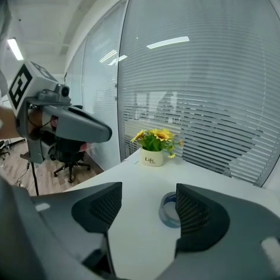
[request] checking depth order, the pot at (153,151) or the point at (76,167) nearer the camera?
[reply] pot at (153,151)
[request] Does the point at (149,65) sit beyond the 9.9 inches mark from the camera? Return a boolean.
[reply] True
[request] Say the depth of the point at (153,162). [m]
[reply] 0.410
